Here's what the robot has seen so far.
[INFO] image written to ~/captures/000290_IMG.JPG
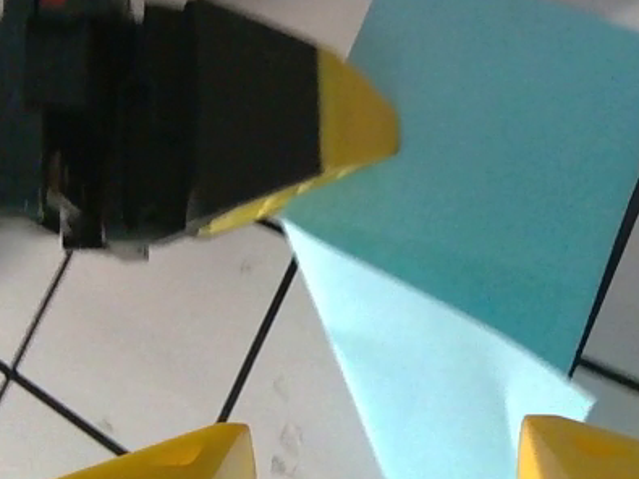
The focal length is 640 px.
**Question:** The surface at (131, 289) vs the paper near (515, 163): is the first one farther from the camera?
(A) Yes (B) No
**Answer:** (A) Yes

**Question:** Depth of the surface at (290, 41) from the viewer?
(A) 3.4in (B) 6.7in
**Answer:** (B) 6.7in

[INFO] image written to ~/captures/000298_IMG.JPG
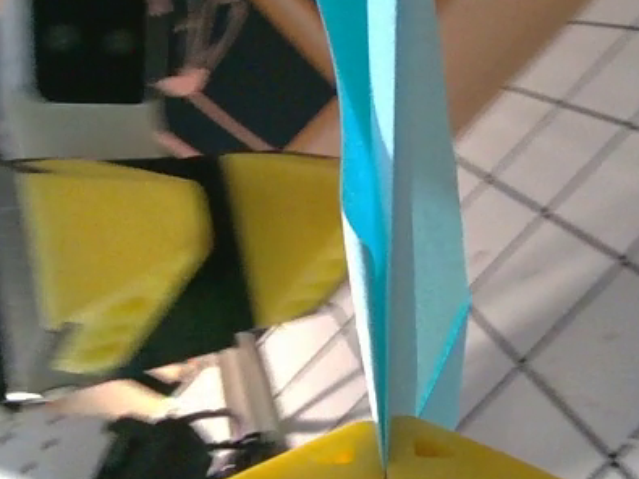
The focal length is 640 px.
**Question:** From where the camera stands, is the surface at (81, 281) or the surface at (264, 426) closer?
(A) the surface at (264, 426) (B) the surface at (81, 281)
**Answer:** (B) the surface at (81, 281)

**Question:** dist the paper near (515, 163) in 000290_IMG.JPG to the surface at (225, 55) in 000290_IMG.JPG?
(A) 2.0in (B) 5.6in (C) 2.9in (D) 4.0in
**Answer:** (D) 4.0in

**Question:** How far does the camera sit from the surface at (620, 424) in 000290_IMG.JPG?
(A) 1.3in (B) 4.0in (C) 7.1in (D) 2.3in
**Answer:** (C) 7.1in

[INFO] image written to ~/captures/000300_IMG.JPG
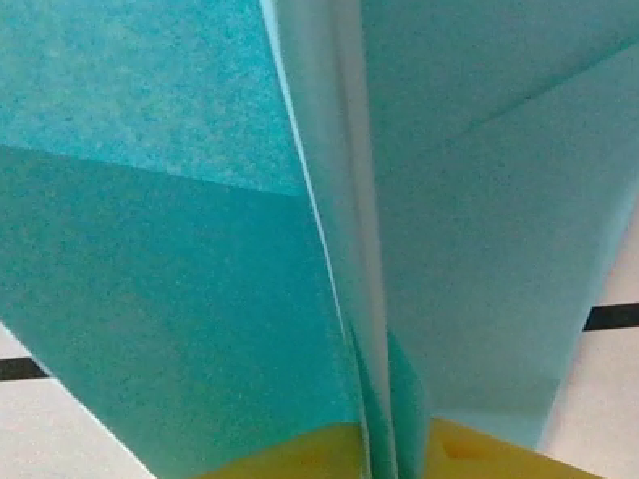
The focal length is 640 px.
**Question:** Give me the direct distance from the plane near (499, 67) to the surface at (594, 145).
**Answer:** 0.7in.

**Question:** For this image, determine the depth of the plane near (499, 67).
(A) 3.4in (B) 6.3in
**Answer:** (A) 3.4in

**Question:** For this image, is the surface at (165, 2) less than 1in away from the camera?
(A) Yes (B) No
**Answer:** (B) No

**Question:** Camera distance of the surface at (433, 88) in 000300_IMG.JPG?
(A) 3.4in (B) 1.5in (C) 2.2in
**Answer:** (A) 3.4in

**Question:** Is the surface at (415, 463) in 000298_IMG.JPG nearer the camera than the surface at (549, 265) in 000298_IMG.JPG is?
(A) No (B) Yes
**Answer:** (B) Yes

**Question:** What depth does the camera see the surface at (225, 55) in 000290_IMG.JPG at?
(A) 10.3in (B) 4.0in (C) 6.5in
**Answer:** (C) 6.5in

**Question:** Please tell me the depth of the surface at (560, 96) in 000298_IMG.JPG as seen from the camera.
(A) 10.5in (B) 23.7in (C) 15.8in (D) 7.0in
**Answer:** (B) 23.7in

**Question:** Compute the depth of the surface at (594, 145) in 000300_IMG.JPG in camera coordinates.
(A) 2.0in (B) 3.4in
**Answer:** (B) 3.4in

